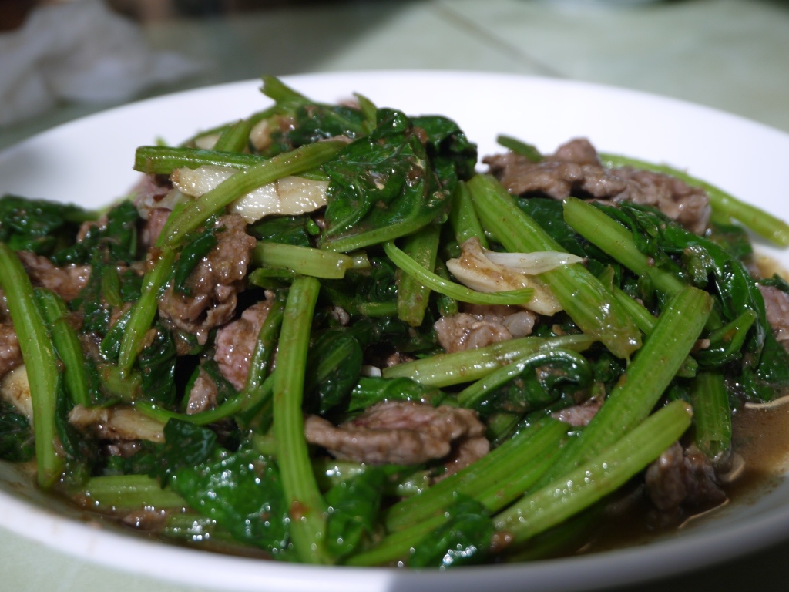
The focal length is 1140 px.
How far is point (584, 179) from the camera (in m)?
0.31
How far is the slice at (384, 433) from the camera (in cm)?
20.9
